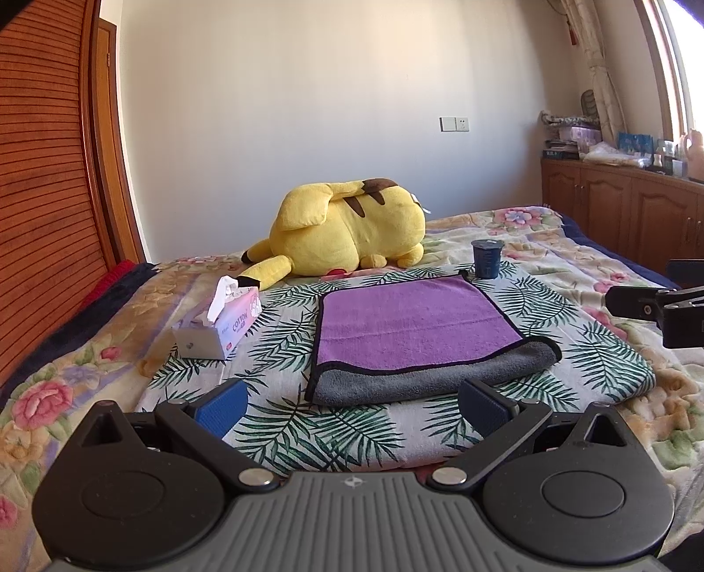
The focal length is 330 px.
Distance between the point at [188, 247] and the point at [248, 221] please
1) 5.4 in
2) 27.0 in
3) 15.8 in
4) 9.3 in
3
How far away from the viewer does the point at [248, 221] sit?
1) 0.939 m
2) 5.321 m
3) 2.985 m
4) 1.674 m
4
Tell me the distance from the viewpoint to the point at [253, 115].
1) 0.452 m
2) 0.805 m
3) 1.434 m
3
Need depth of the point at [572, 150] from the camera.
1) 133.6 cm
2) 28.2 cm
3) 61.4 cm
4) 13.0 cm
1
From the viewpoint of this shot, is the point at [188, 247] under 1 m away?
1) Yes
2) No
2
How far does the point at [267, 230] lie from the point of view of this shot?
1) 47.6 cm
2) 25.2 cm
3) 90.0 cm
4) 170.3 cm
4
